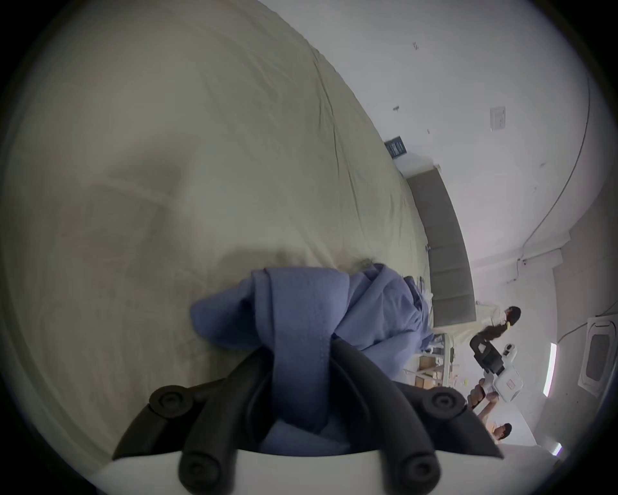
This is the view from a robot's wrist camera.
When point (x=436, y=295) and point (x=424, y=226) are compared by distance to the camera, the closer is point (x=436, y=295).
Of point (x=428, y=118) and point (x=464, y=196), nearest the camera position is point (x=428, y=118).
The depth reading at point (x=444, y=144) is 96.2 centimetres.
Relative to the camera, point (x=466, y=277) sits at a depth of 86.5 centimetres.
